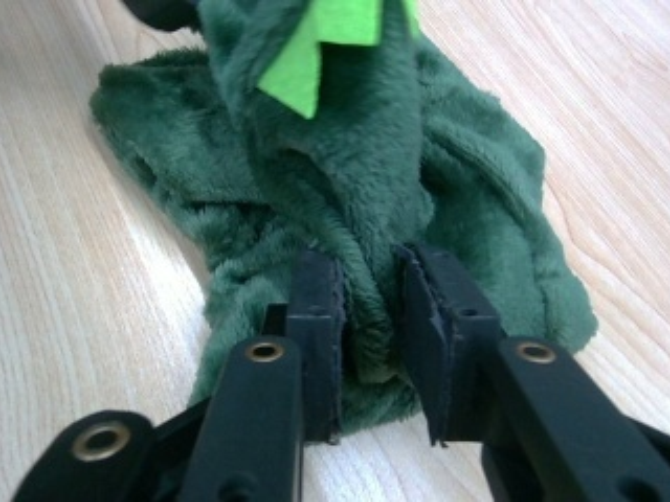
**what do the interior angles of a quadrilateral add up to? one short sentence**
they add up to 360 degrees.

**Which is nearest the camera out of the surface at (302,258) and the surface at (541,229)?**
the surface at (302,258)

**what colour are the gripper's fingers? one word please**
black

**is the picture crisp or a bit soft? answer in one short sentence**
it's a bit soft and grainy rather than crisp.

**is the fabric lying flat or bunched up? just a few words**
bunched up and crumpled

